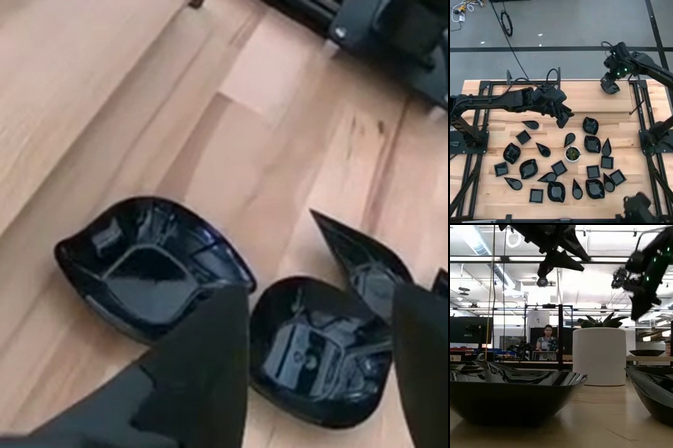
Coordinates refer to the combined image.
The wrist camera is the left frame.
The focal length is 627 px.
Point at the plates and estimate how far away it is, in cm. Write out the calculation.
Position in the image: (310, 368)
Opposite edges: (296, 416), (339, 288)
Apparent size = sqrt((339 - 296)^2 + (416 - 288)^2) = 135 px
Physical size: about 8.0 cm
Depth = focal length * physical size / apparent size = 627 * 8.0 / 135 = 37.2 cm
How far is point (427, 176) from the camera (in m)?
0.498
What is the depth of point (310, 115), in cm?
48.0
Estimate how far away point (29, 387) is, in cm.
31.1
